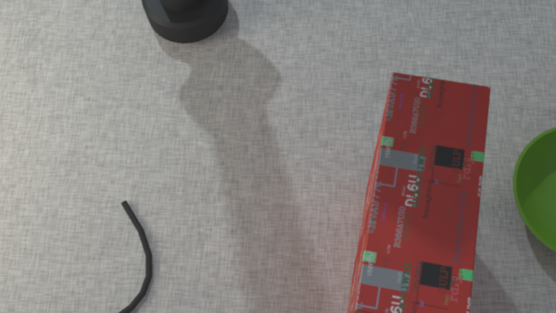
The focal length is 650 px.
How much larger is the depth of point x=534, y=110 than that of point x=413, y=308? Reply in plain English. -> Around 10.8 inches deeper.
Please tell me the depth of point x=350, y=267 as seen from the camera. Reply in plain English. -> Looks like 23.1 inches.
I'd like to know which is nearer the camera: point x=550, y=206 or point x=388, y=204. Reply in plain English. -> It looks like point x=388, y=204 is nearer.
